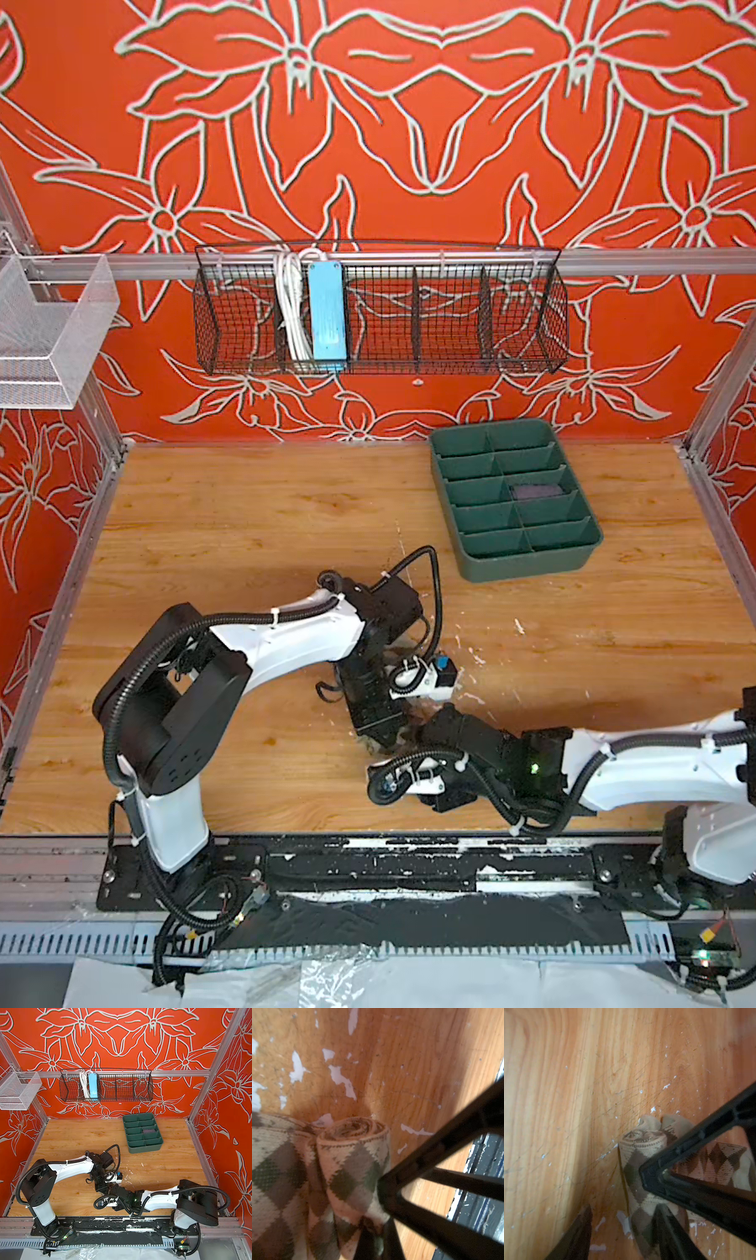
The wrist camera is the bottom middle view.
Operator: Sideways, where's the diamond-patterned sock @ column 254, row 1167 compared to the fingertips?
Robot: left: 2.2 inches
